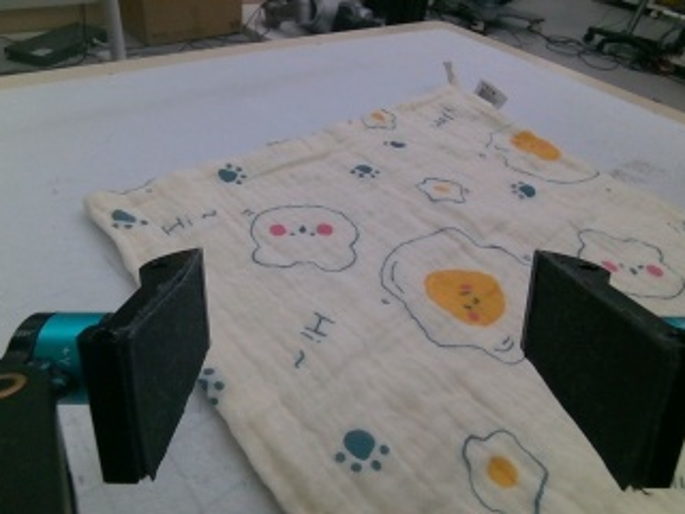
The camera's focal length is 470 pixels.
Question: When you look at this photo, can you tell me which of the two, pixel (643, 33) or pixel (356, 43), is positioned farther away from the camera that took it?
Answer: pixel (643, 33)

Question: Could you figure out which of pixel (39, 352) and pixel (285, 213) is farther away?
Answer: pixel (285, 213)

Question: Say which is more distant from the camera: pixel (572, 215) or pixel (606, 24).
Answer: pixel (606, 24)

Question: Give me the depth of pixel (621, 35). (in inches) A rough figure will do. Leave out the unit.
Answer: 122

